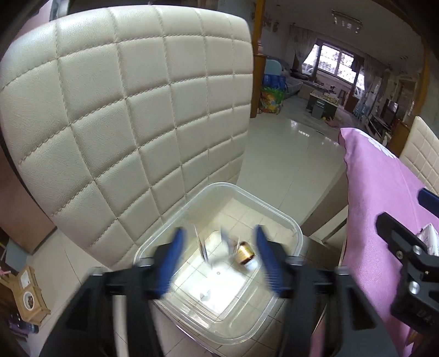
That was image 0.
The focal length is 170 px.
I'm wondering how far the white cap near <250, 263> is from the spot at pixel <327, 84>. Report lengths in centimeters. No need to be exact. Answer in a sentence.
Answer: distance from the spot at pixel <327, 84> to the white cap near <250, 263> is roughly 593 cm
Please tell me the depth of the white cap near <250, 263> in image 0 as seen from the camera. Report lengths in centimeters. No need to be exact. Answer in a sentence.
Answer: From the lens, the white cap near <250, 263> in image 0 is about 39 cm away.
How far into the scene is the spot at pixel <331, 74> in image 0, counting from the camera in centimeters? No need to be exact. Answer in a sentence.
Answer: The z-distance from the camera to the spot at pixel <331, 74> in image 0 is 353 cm.
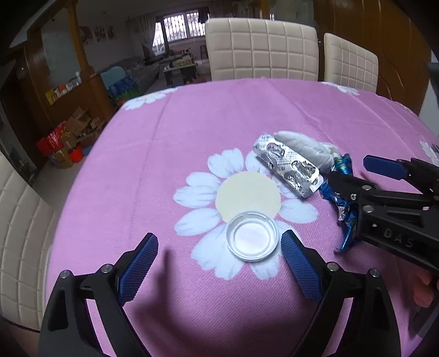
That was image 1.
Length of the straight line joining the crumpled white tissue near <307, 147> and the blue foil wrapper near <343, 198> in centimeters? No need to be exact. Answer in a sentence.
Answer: In the real scene, the crumpled white tissue near <307, 147> and the blue foil wrapper near <343, 198> are separated by 5 cm, point to point.
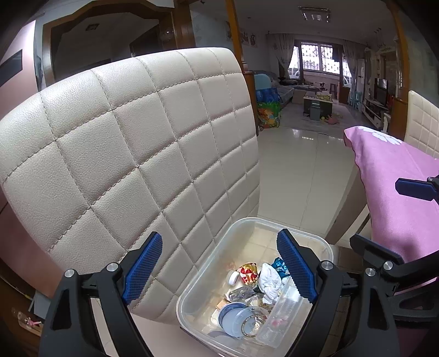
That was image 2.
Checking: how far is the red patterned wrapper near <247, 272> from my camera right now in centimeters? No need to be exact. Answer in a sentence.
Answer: The photo places the red patterned wrapper near <247, 272> at a depth of 38 cm.
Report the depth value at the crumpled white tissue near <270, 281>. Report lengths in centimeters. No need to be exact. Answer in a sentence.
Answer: Relative to the camera, the crumpled white tissue near <270, 281> sits at a depth of 28 cm.
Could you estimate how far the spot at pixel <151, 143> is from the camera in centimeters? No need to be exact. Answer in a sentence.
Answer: The camera sees the spot at pixel <151, 143> at a depth of 17 cm.
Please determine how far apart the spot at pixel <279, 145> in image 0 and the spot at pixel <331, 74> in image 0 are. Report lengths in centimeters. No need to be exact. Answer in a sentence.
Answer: The straight-line distance between the spot at pixel <279, 145> in image 0 and the spot at pixel <331, 74> in image 0 is 466 cm.
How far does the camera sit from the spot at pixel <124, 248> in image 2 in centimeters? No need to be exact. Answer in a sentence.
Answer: The estimated depth of the spot at pixel <124, 248> in image 2 from the camera is 14 cm.
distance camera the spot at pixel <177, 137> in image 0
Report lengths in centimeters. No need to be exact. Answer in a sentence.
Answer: The distance from the camera to the spot at pixel <177, 137> in image 0 is 22 cm.
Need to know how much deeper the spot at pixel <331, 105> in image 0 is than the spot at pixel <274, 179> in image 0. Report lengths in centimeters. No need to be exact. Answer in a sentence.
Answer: The depth of the spot at pixel <331, 105> in image 0 minus the depth of the spot at pixel <274, 179> in image 0 comes out to 95 cm.
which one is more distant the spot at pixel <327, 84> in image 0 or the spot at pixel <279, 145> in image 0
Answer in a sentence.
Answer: Of the spot at pixel <327, 84> in image 0 and the spot at pixel <279, 145> in image 0, the camera is farther from the spot at pixel <327, 84> in image 0.
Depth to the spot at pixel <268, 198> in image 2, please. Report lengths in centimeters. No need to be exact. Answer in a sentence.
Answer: The estimated depth of the spot at pixel <268, 198> in image 2 from the camera is 126 cm.
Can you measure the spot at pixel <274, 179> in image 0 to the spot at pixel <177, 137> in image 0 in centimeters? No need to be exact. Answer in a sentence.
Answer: The Euclidean distance from the spot at pixel <274, 179> in image 0 to the spot at pixel <177, 137> in image 0 measures 119 cm.
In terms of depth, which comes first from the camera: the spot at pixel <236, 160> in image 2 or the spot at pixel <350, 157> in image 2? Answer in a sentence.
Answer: The spot at pixel <236, 160> in image 2 and the spot at pixel <350, 157> in image 2 differ in depth, and the closer of them is the spot at pixel <236, 160> in image 2.
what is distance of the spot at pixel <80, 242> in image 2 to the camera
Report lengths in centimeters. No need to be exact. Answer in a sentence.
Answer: The camera is separated from the spot at pixel <80, 242> in image 2 by 10 cm.
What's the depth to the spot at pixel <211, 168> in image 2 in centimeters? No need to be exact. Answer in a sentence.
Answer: The camera is separated from the spot at pixel <211, 168> in image 2 by 25 cm.
